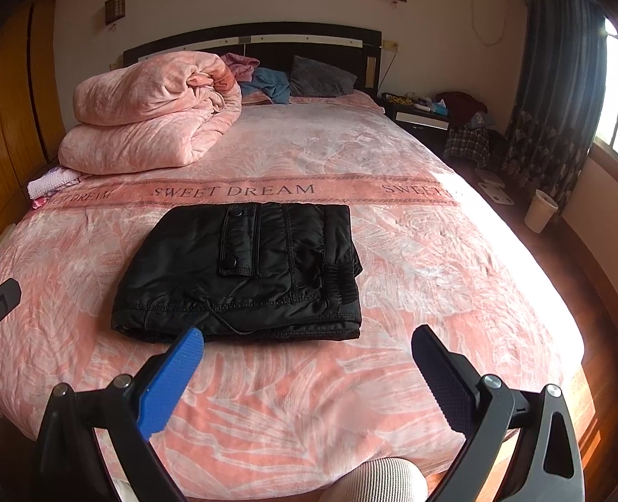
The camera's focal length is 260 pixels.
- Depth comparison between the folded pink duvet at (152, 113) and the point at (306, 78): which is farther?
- The point at (306, 78) is further.
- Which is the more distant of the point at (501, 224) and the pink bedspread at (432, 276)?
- That would be the point at (501, 224).
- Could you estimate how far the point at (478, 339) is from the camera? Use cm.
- Roughly 31.1 centimetres.
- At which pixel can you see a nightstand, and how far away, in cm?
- (422, 115), 149.3 centimetres
